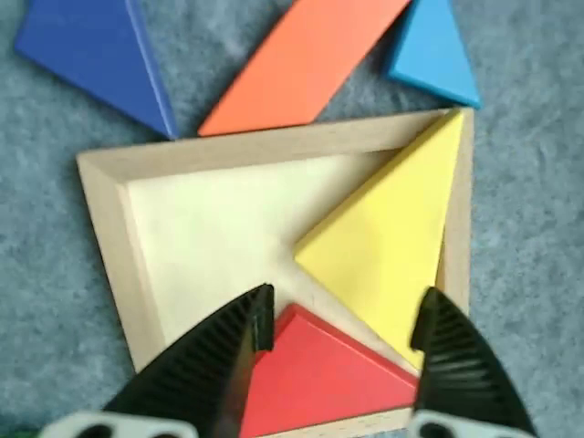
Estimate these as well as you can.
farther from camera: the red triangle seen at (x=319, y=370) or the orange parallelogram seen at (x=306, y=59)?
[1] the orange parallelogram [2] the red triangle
2
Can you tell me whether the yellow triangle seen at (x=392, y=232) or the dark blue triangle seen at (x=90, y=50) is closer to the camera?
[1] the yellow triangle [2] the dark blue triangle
2
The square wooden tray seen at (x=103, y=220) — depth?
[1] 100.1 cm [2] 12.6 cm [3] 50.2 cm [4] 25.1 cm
2
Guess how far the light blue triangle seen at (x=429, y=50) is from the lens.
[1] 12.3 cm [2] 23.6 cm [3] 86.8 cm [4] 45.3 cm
1
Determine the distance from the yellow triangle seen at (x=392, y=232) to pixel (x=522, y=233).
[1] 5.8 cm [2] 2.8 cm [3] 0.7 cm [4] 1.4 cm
1
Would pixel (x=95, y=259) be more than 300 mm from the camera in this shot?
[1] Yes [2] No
2
